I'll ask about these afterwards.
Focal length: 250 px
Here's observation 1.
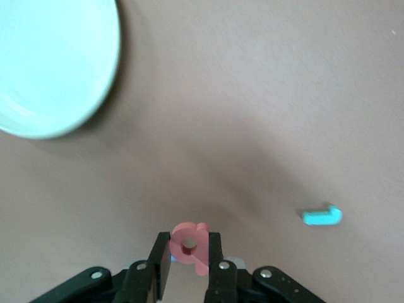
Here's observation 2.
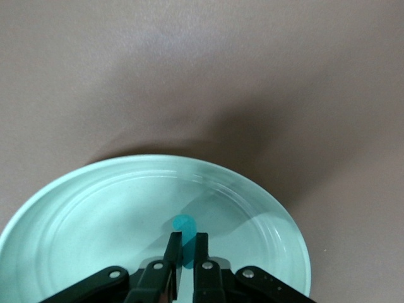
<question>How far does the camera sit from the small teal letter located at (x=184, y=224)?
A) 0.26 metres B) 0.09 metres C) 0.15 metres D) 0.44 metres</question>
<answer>C</answer>
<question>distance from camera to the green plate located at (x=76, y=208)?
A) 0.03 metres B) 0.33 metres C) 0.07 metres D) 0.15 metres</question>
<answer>D</answer>
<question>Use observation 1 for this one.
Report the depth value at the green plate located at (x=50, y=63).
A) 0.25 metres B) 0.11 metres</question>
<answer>A</answer>
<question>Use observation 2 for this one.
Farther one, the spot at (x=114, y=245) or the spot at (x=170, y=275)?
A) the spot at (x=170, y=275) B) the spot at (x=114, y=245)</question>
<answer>B</answer>
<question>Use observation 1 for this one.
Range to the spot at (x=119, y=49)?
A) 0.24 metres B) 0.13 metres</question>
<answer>A</answer>
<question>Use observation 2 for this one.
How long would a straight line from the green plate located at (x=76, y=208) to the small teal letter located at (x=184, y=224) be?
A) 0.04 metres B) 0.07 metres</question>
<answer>B</answer>
